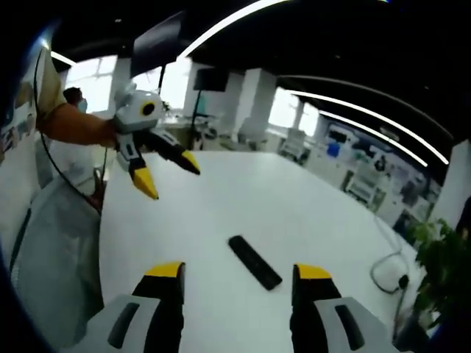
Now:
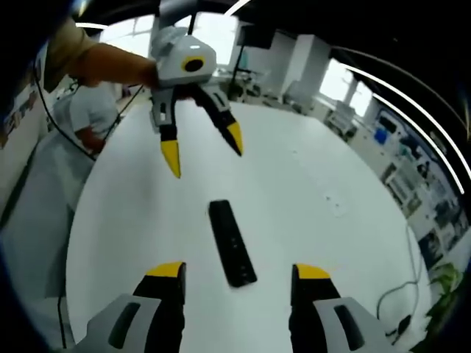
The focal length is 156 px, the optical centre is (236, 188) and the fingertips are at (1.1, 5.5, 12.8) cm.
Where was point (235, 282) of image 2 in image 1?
[267, 285]
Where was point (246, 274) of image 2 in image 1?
[270, 278]
